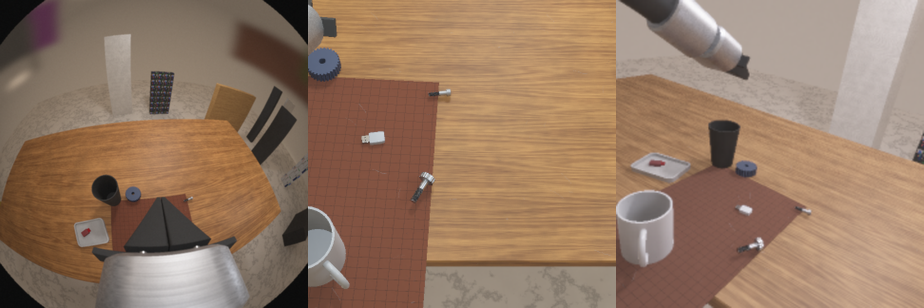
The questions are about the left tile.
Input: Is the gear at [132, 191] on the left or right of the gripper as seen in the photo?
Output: left
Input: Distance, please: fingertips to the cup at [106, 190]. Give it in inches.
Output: 12.3 inches
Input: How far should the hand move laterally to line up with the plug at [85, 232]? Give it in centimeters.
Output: 23.7 centimeters left
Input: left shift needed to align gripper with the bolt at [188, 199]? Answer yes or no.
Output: no
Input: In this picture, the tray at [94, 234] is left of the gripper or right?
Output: left
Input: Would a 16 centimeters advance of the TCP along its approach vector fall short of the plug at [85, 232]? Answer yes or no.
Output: no
